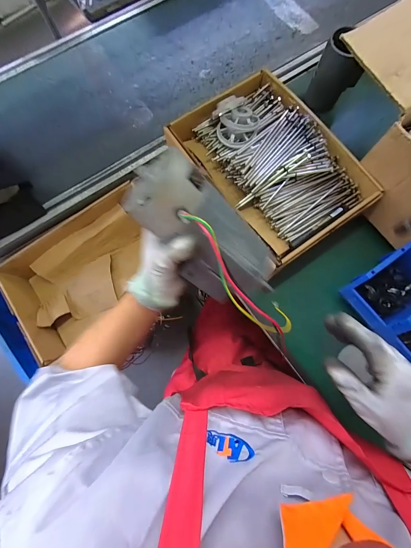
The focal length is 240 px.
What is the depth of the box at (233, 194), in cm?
50.4
